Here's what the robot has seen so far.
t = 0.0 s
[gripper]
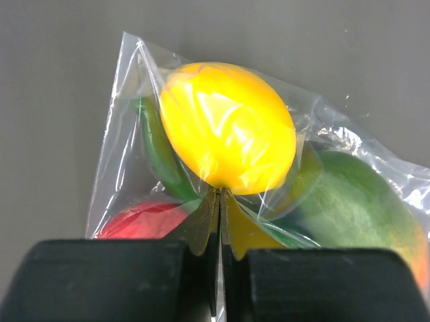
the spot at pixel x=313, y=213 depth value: 6.7 inches
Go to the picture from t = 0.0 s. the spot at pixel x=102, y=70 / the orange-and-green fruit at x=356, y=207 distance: 7.5 inches
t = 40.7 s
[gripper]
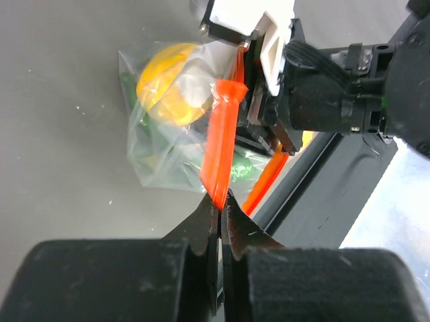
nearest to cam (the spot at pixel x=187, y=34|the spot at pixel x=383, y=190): the spot at pixel x=187, y=34
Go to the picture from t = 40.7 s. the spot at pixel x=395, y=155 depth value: 18.2 inches
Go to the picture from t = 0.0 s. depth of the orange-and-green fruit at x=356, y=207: 6.6 inches
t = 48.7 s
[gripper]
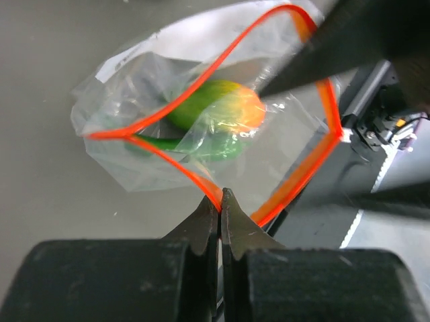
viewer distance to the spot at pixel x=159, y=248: 1.3 inches
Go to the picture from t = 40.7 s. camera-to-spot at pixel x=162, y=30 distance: 10.4 inches
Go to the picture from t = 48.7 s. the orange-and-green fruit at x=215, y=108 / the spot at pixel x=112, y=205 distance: 5.9 inches
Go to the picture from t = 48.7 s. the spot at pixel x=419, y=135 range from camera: 21.3 inches
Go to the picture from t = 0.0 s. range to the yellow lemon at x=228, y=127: 5.2 inches
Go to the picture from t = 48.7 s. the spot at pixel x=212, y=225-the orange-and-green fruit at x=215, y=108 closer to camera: the spot at pixel x=212, y=225
